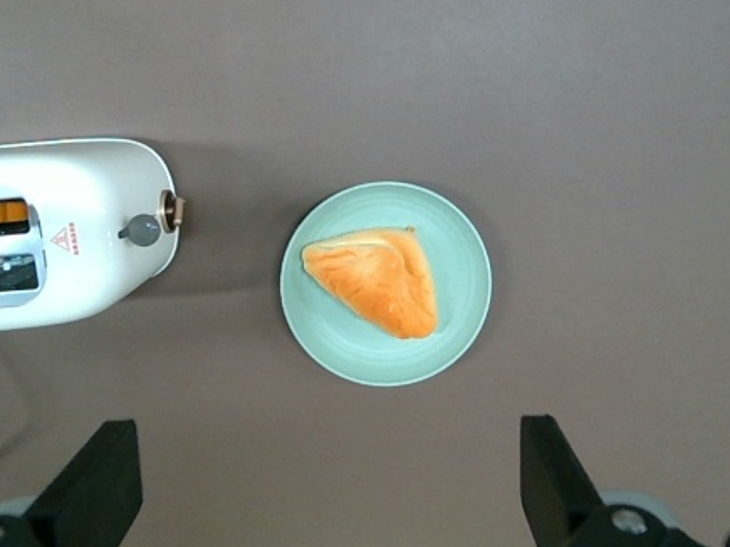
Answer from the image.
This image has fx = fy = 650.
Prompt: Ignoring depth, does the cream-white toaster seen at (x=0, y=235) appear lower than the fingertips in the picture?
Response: No.

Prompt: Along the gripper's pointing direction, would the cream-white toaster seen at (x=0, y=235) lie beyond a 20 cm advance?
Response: Yes.

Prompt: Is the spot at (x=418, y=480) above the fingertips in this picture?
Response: No.

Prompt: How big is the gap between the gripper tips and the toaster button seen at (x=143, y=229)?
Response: Estimated at 36.7 cm.

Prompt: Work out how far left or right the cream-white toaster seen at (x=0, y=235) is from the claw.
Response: Best guess: 26.9 cm left.

